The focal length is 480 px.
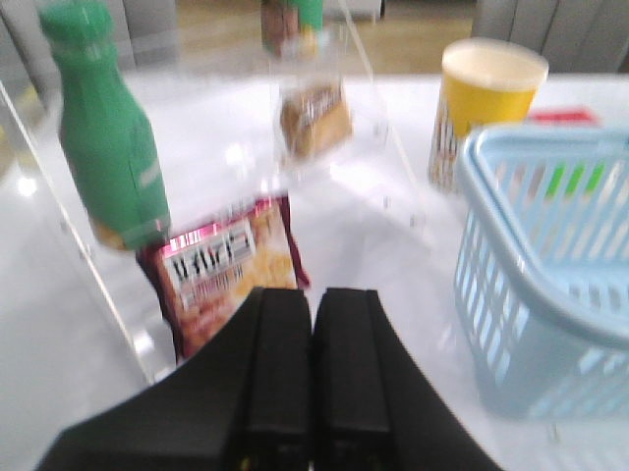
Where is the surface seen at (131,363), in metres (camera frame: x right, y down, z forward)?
(-0.171, 0.140, 0.451)

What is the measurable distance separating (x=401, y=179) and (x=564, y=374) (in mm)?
384

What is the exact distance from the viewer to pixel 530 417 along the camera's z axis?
410mm

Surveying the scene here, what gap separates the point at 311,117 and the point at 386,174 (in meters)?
0.236

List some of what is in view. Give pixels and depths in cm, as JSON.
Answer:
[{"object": "bread", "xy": [313, 118], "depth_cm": 48.7}, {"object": "green bottle", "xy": [103, 137], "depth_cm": 34.0}, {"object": "yellow cup", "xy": [486, 103], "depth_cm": 54.3}, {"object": "maroon-edged cracker packet", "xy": [221, 270], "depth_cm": 41.6}]

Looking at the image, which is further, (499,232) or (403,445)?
(499,232)

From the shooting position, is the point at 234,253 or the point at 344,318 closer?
the point at 344,318

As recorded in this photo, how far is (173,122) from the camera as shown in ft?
2.547

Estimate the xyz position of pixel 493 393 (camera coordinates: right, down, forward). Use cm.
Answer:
(15.6, 15.8, 42.5)

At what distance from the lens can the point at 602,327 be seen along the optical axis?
0.896 feet

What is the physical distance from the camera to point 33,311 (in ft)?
1.607

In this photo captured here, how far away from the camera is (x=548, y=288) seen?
29.2cm

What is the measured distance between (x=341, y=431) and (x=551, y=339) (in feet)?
0.968

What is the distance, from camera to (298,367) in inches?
3.36

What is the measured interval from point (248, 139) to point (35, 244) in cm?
32.1

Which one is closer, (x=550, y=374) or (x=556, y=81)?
(x=550, y=374)

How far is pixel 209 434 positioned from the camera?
0.214ft

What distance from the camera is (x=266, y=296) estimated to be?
0.109 meters
